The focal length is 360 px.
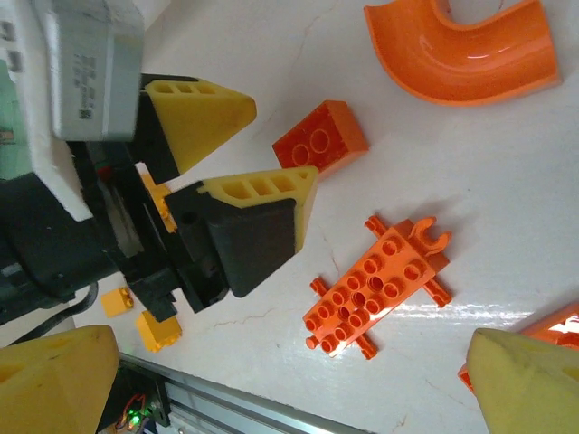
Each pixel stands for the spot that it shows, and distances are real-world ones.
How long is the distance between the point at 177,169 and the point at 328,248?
0.353 ft

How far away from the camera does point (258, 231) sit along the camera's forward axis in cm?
14.0

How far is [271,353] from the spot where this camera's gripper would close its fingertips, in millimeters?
217

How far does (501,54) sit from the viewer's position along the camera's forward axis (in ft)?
0.467

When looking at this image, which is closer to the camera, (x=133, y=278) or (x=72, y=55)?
(x=72, y=55)

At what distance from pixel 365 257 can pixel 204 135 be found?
0.384 ft

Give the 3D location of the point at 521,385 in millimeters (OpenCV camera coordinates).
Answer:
(49, 35, 74)

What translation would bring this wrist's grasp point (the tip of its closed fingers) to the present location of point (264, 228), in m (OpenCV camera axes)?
(-0.010, -0.029, 0.047)

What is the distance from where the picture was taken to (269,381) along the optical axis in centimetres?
30.5

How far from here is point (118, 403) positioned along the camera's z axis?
0.483 meters

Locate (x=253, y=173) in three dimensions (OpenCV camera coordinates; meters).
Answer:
(-0.015, -0.019, 0.153)

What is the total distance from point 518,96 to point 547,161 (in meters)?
0.030

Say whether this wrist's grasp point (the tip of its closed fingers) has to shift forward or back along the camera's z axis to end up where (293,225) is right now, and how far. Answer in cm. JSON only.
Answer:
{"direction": "forward", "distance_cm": 5.7}

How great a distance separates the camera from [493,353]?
8.3cm

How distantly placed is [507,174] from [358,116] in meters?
0.082

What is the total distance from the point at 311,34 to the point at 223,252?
147 mm

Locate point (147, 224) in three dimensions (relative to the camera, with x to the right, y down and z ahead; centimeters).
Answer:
(-6.1, 0.3, 15.4)

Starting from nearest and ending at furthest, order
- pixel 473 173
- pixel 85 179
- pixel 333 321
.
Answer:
pixel 85 179 → pixel 473 173 → pixel 333 321

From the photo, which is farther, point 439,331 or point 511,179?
point 439,331

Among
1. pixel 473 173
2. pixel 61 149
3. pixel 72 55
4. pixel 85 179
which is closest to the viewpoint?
pixel 72 55

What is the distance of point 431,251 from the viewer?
0.566 feet

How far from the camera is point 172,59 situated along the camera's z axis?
309 mm

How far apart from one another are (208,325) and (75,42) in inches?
11.91

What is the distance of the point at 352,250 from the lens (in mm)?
221

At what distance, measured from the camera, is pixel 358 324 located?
0.204 meters

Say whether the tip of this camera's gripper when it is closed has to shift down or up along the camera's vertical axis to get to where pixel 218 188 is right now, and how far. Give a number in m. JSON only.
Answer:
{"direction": "up", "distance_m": 0.045}

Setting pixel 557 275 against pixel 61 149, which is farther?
pixel 557 275
